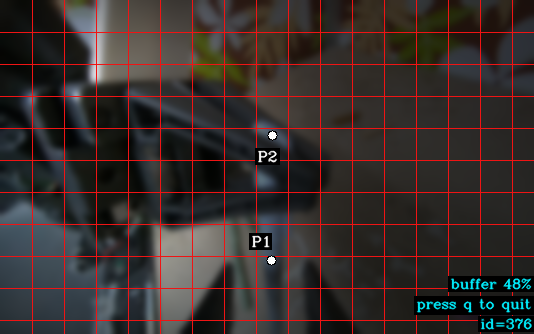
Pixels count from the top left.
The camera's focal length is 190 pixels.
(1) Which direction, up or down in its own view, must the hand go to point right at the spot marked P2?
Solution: up
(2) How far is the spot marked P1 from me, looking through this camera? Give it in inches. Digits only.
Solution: 3.8
